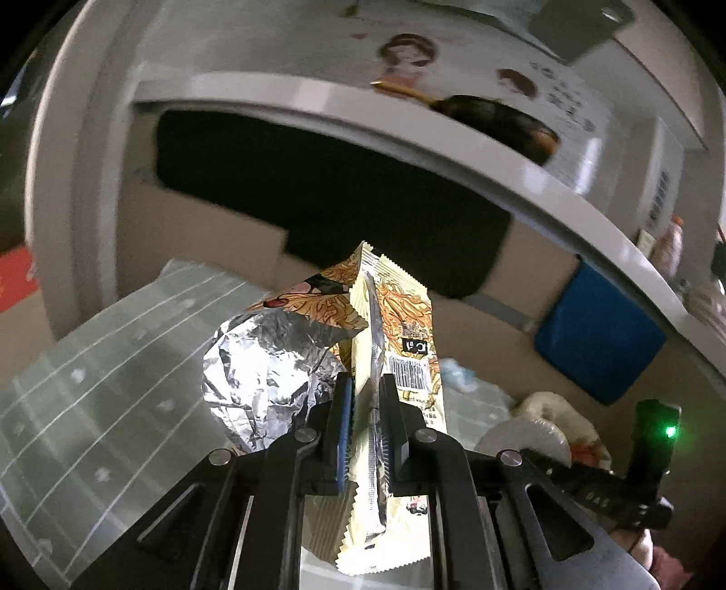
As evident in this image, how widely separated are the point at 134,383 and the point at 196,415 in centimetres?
7.5

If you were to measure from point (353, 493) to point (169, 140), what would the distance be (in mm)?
590

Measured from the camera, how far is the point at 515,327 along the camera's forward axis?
0.42 metres

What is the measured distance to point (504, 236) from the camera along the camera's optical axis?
0.36m

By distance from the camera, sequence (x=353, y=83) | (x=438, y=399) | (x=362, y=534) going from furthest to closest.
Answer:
(x=353, y=83) > (x=438, y=399) > (x=362, y=534)

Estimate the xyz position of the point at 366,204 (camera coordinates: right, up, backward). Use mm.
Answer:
(3, 137, -368)

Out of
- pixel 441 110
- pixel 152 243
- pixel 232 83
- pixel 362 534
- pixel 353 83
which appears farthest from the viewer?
pixel 353 83

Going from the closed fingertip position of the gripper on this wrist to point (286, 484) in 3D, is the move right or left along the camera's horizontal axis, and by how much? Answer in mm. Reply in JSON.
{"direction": "left", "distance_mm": 18}

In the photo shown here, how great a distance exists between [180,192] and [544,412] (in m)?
0.80

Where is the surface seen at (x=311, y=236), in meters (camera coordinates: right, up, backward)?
(-0.080, 0.101, -0.405)

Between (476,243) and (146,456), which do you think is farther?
(476,243)

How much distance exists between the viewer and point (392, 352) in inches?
5.41

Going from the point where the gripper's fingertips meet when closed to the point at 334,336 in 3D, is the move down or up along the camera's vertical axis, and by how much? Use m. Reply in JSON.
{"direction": "up", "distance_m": 0.021}

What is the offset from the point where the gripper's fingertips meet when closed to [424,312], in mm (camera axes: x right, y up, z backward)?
(37, 30, -42)

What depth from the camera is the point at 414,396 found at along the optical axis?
132mm

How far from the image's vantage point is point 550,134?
0.43 m

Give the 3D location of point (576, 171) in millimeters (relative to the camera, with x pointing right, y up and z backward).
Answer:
(778, 488, -721)

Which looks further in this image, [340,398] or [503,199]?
[503,199]

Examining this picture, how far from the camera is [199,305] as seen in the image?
0.34 metres

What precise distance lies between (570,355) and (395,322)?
448 mm

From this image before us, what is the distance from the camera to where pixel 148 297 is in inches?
11.79

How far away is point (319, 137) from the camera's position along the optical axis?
0.34m

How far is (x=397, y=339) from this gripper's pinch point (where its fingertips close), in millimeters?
28

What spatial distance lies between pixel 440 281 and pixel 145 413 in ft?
1.29

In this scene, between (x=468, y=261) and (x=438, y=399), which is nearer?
(x=438, y=399)

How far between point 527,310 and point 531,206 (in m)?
0.17

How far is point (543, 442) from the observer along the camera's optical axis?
0.19m
